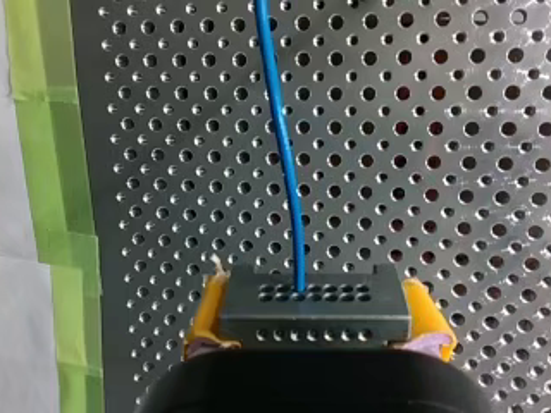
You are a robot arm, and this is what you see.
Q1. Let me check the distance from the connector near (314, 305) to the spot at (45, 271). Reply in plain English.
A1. Roughly 34.8cm in a straight line.

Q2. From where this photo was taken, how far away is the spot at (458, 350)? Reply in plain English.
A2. About 33.2cm from the camera.

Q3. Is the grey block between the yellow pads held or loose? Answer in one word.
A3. Held

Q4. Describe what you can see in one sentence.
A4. A gripper with yellow pads is holding a grey connector-like block with a blue wire running up from it, over a perforated metal surface with green tape along the left side.

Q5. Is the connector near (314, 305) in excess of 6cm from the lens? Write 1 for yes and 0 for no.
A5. 1

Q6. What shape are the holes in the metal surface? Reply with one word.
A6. Round

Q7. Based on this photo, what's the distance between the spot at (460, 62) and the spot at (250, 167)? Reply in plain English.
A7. About 14.2cm.

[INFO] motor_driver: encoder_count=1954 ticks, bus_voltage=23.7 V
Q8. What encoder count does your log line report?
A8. 1954 ticks

